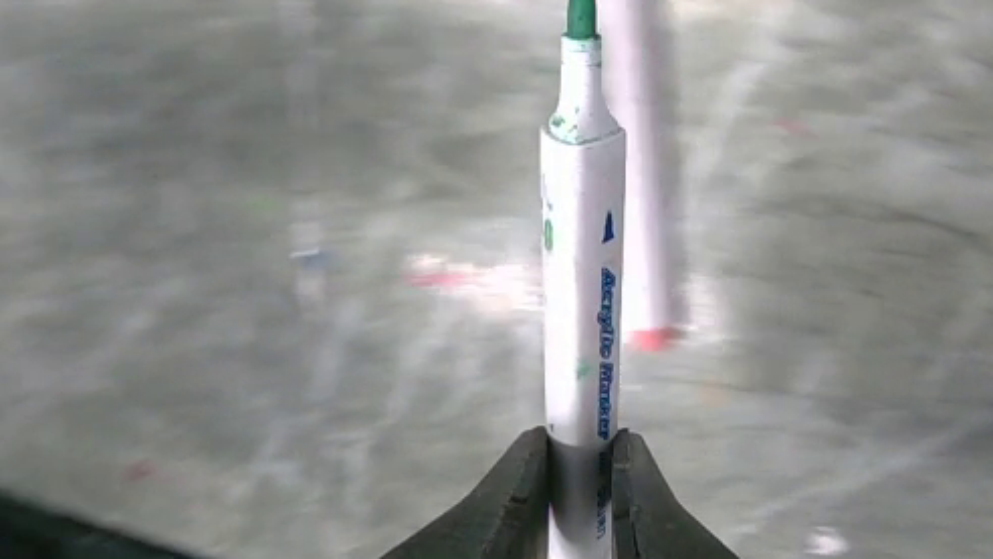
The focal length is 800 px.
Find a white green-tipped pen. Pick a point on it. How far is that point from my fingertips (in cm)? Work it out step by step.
Where the fingertips would meet: at (580, 453), depth ≈ 14.9 cm
White green-tipped pen: at (582, 138), depth ≈ 11.3 cm
Forward = object depth − fingertip depth = 11.3 − 14.9 = -3.6 cm
Right of the fingertips ≈ 0.2 cm
Down from the fingertips ≈ -4.9 cm
Straight-line distance = √(forward² + right² + down²) = √((-3.6)² + 0.2² + (-4.9)²) = 6.1 cm
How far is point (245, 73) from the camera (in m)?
0.24
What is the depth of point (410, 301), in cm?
24.6
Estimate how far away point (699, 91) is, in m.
0.20
